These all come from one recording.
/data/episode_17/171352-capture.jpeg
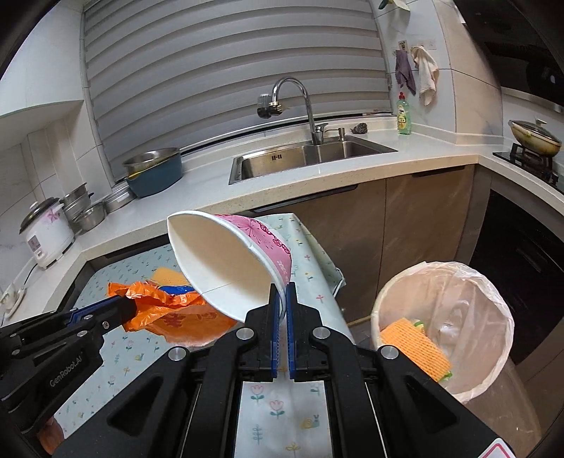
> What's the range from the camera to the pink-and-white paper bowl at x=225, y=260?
5.3 inches.
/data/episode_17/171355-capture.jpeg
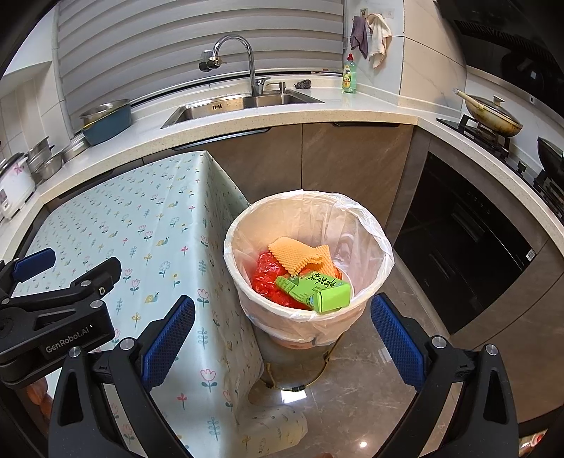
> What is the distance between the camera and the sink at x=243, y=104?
36.2 inches.
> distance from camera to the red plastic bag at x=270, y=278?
15.4 inches.
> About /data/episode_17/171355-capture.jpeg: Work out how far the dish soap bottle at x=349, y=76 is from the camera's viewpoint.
32.9 inches.
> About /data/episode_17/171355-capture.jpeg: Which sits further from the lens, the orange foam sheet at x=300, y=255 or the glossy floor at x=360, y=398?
The glossy floor.
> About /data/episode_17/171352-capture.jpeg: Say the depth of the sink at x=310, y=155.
37.9 inches.
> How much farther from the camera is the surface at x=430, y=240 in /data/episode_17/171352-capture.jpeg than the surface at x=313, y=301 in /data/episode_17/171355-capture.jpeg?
20.8 inches.
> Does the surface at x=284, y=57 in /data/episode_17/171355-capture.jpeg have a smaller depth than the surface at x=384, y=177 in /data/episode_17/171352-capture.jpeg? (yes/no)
No.
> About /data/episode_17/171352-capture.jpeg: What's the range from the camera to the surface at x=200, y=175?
32.0 inches.
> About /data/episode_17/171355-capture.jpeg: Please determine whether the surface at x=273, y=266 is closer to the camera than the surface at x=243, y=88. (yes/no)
Yes.
